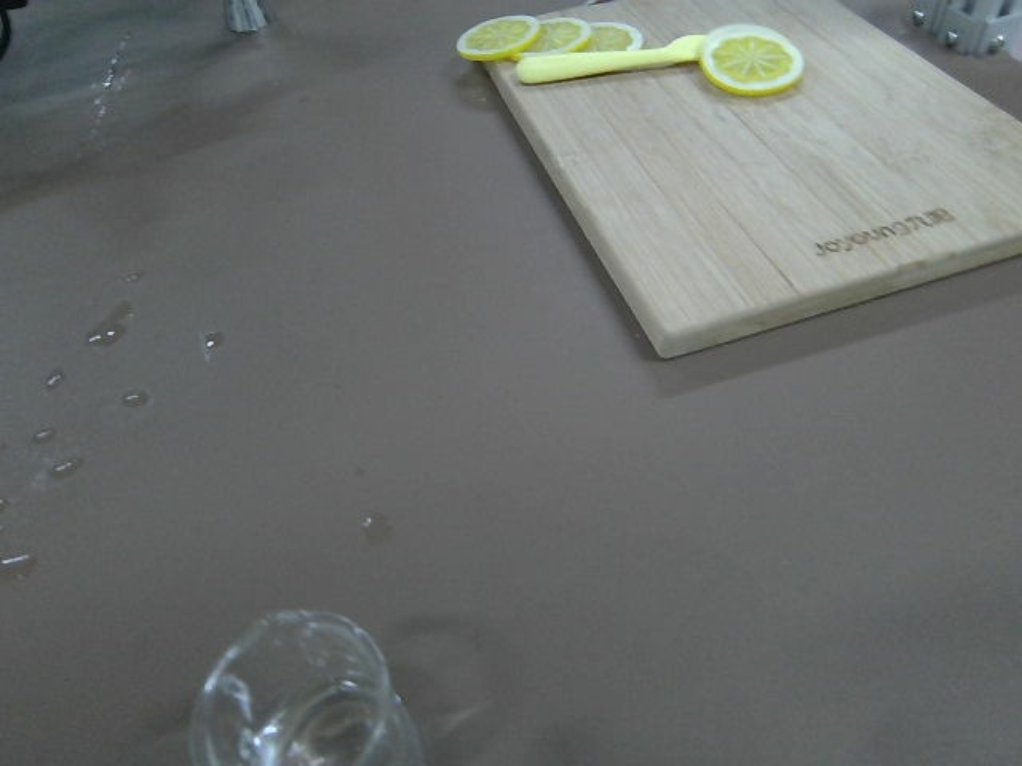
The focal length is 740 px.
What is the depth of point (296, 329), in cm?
36.3
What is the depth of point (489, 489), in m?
0.292
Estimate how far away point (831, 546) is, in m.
0.263
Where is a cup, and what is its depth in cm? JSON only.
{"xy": [299, 694], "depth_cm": 24.6}
